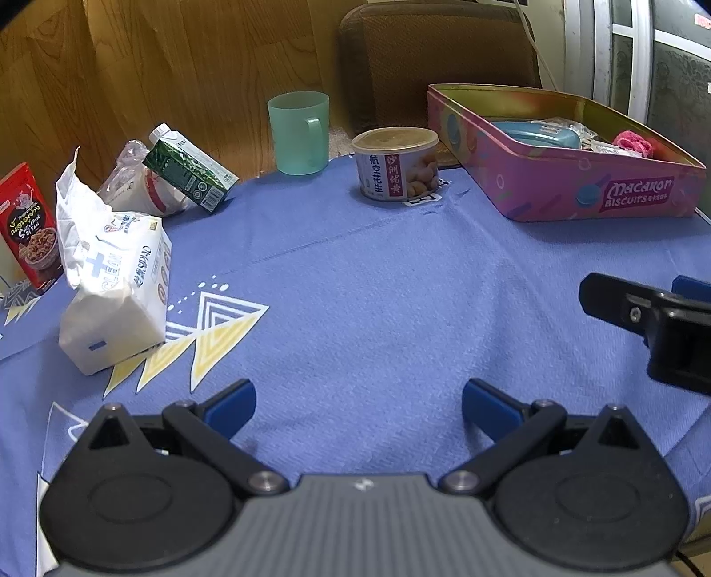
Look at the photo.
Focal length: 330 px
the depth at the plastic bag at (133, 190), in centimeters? About 34.3 centimeters.
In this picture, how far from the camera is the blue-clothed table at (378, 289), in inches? Around 8.6 inches.
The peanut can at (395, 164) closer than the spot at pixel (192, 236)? Yes
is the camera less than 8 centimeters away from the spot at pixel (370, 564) Yes
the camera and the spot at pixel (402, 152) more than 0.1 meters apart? Yes
